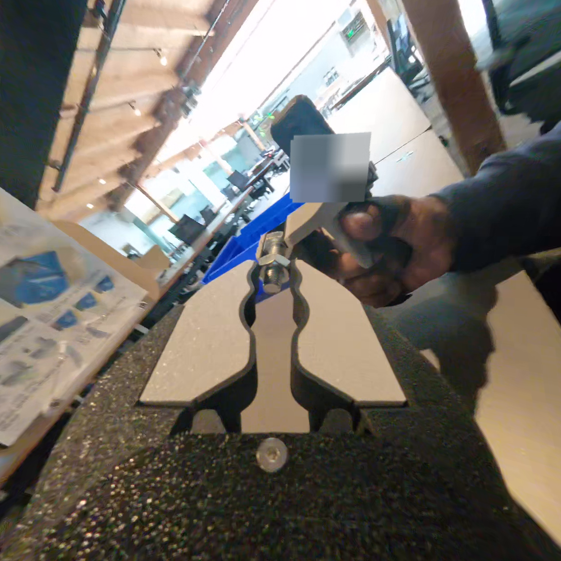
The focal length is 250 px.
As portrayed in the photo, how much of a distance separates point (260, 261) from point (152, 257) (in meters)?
2.253

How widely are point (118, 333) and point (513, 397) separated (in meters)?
0.507

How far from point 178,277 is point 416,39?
7.188 ft

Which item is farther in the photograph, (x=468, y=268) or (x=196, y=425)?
(x=468, y=268)

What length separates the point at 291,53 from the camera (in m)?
5.059

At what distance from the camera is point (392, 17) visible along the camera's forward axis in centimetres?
400.4

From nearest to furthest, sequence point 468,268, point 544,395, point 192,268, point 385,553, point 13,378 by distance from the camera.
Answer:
1. point 385,553
2. point 544,395
3. point 468,268
4. point 13,378
5. point 192,268

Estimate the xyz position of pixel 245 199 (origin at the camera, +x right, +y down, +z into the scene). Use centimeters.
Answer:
(-46.8, -104.5, 325.9)

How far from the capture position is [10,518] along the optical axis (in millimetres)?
1345

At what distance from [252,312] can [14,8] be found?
3177mm

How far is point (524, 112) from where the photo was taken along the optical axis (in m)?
1.044

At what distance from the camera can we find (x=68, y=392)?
13.95 inches

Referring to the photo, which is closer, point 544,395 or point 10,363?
point 544,395

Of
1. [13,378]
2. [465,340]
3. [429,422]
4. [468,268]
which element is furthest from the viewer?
[13,378]

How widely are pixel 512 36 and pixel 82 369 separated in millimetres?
1795

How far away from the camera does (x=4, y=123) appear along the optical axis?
243.6 centimetres

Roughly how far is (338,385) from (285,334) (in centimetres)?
31.6

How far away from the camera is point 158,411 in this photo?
0.059 m

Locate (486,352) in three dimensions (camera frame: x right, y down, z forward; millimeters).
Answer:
(151, 53, 187)

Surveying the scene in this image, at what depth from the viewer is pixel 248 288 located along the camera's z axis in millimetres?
102

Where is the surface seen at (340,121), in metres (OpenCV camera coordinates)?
(0.417, -1.114, 1.786)

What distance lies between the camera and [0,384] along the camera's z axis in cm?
32.6

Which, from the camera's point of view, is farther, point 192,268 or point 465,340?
point 192,268
